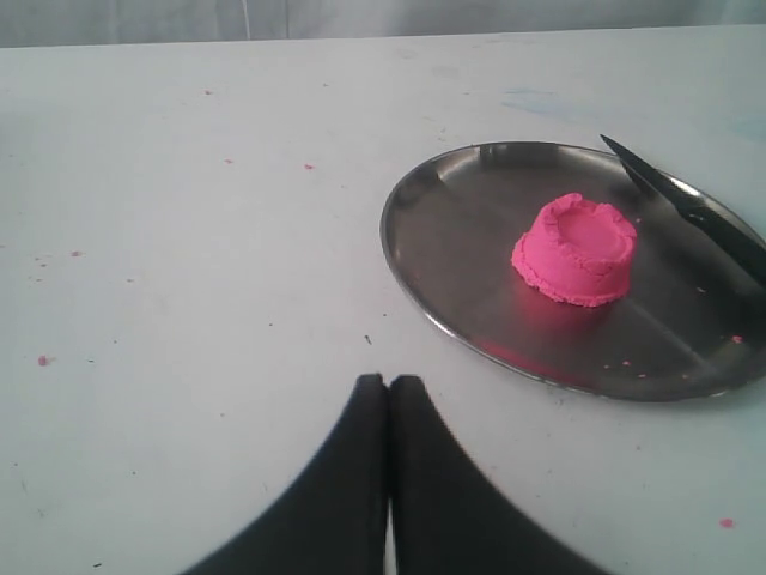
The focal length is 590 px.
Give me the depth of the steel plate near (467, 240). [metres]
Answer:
0.400 m.
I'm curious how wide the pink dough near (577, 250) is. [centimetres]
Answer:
6.5 cm.
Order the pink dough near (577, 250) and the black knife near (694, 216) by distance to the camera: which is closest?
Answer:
The pink dough.
